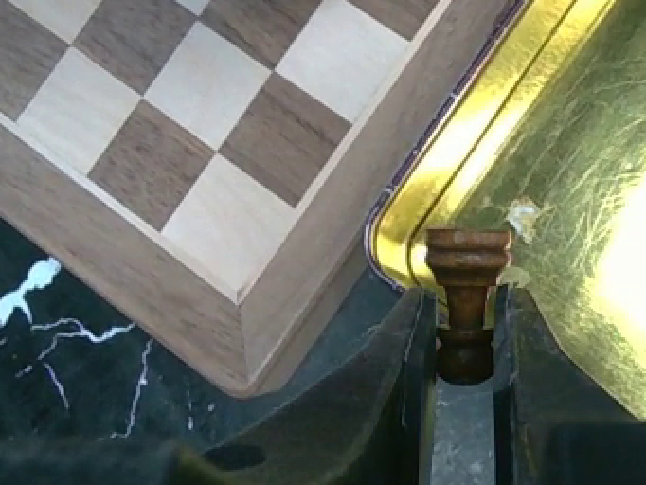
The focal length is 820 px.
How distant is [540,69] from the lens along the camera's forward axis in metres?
0.247

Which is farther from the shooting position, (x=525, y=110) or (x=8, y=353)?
(x=8, y=353)

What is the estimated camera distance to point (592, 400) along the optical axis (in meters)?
0.089

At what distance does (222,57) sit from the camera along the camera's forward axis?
0.262 m

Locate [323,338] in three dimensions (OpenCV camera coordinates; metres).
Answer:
(0.001, 0.030, 0.267)

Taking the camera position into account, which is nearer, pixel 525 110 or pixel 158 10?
pixel 525 110

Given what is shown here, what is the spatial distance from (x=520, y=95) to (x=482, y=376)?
0.441 ft

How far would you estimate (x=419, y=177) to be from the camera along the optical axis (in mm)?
217

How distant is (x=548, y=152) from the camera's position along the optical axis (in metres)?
0.247

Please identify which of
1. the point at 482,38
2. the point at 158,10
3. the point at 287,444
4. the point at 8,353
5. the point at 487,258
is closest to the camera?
the point at 287,444

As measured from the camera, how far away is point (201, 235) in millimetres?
259

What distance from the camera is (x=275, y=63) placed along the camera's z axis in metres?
0.256

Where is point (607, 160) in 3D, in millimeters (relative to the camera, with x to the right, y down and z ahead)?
(87, -25, 241)

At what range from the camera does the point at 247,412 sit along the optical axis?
0.905 feet

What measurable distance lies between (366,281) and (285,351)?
0.035 m

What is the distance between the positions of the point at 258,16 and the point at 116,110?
0.053 m

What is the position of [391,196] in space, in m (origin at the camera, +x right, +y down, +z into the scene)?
(0.018, -0.012, 0.211)

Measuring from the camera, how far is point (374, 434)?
0.271 ft

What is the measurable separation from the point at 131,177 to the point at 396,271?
3.86 inches

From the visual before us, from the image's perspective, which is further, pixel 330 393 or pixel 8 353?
pixel 8 353

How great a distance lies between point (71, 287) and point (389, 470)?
0.235m

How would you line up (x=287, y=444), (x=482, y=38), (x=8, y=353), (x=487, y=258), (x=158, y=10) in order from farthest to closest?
1. (x=8, y=353)
2. (x=158, y=10)
3. (x=482, y=38)
4. (x=487, y=258)
5. (x=287, y=444)

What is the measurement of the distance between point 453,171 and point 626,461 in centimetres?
21.3
